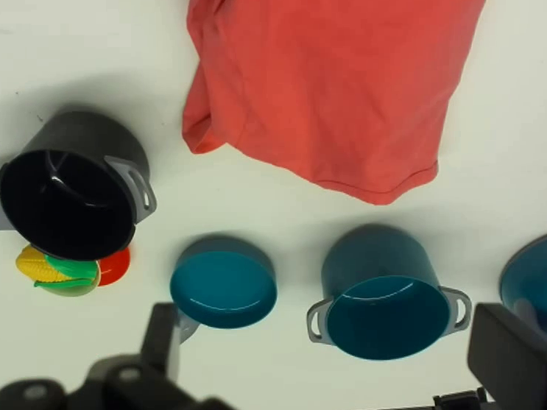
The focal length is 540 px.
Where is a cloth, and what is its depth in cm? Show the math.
Location: (339, 83)
Opposite edges: (188, 96), (450, 96)
Span in pixels = 450 − 188 = 262 px
True span ≈ 21.0 cm
Depth = focal length × true span / span in pixels = 540 × 21.0 / 262 = 43.3 cm
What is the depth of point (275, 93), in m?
0.443
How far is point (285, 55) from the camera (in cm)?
41.9
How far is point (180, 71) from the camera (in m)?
0.453
